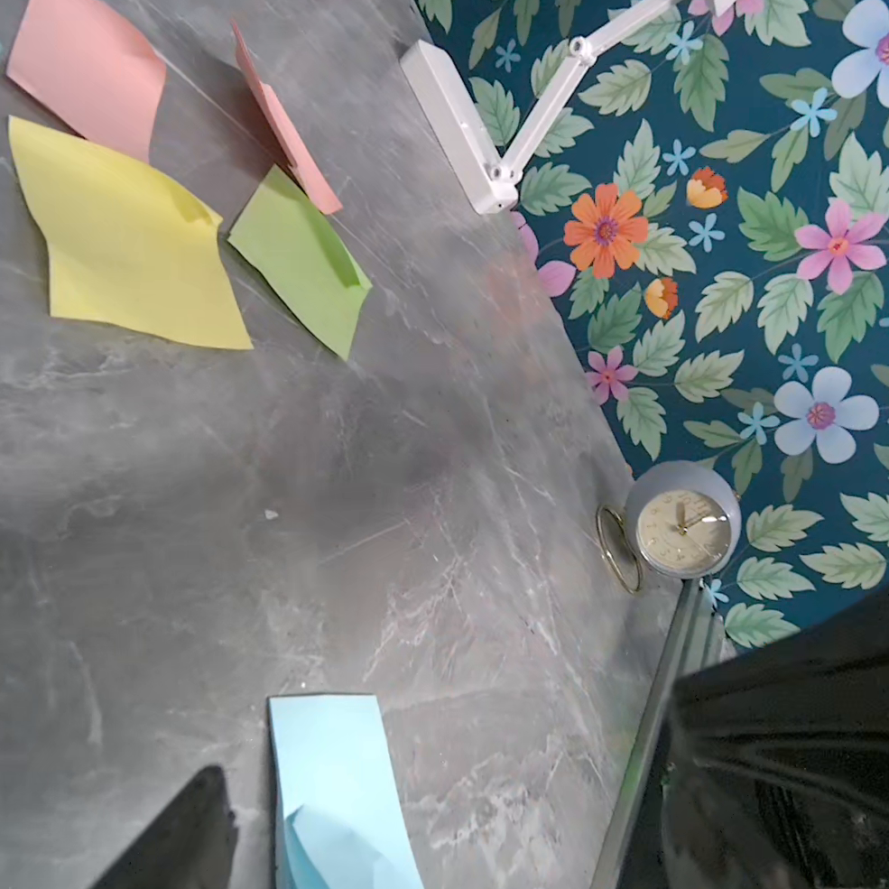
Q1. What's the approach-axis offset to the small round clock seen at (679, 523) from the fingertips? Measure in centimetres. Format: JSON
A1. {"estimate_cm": 34.0}

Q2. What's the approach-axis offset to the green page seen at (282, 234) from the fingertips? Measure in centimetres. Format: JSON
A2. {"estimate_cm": 25.0}

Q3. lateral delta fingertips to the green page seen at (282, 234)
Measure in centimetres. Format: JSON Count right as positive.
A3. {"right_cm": -8.8}

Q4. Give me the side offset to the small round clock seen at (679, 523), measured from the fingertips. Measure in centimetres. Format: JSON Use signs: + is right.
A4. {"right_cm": 17.3}

